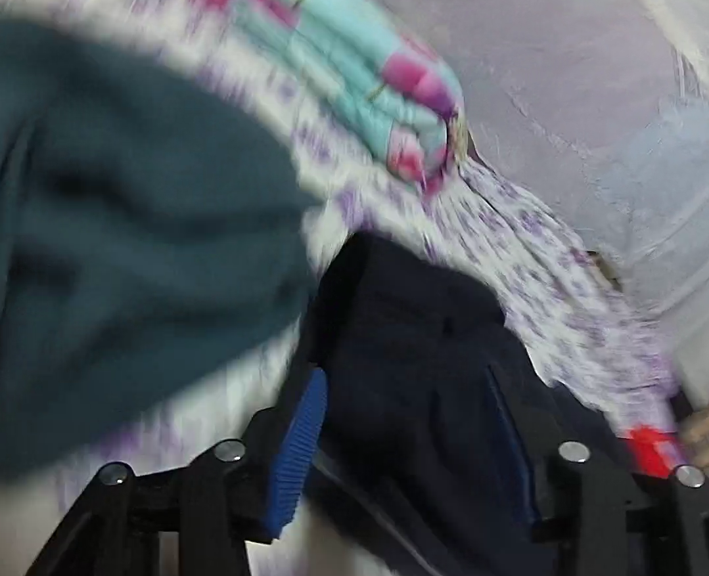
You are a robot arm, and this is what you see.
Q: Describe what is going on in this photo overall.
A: A gripper with two dark jaws and blue ridged pads is positioned over a dark piece of cloth. The cloth lies on a white sheet with a purple floral pattern, with other fabric nearby, including a dark teal piece and a bright patterned bundle. A pale, worn-looking wall is in the background, and parts of the image are blurry.
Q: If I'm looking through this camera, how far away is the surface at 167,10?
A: 0.268 metres.
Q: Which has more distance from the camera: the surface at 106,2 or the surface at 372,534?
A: The surface at 106,2.
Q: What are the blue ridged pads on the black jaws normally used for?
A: They help the gripper hold things without slipping.
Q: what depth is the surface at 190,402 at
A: 0.121 metres.
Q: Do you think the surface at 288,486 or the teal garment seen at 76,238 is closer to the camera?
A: The surface at 288,486.
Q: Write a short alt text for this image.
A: A black gripper with blue pads reaches toward dark fabric on a purple-and-white floral sheet.
